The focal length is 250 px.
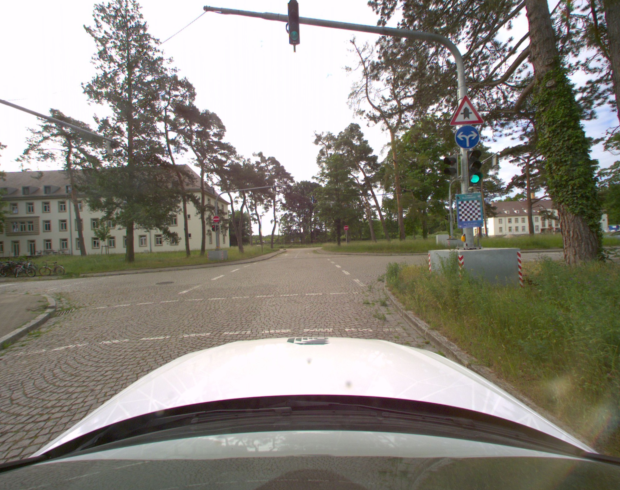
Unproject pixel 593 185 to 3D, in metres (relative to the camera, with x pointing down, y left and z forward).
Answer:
(-1.52, -7.36, 6.71)

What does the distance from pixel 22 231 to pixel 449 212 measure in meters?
97.7

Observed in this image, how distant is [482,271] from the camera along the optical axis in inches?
184

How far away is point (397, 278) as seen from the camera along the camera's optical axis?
24.1 ft

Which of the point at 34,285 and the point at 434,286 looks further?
the point at 34,285

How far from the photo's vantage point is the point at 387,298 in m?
6.50

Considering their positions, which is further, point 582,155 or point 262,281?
point 262,281

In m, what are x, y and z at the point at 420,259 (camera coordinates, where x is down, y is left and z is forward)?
(0.45, -3.54, 8.23)

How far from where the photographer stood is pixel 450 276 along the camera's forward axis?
5007 mm

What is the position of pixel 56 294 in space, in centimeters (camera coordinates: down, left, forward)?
(198, 1034, 1006)

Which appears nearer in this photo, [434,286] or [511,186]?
[434,286]

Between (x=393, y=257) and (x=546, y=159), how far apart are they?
13649 millimetres

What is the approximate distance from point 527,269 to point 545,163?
187 inches

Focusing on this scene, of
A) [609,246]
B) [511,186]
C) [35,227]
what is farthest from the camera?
[35,227]

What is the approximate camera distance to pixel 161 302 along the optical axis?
7140 millimetres

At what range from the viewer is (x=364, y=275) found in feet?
35.2

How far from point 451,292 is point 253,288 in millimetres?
6086

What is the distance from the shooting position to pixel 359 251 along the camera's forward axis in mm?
29368

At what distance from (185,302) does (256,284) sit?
108 inches

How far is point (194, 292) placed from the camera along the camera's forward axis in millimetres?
8583

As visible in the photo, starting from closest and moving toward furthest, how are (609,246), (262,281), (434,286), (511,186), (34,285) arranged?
(434,286), (609,246), (262,281), (34,285), (511,186)

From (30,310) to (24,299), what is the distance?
2.22 meters

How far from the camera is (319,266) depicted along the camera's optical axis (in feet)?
48.8
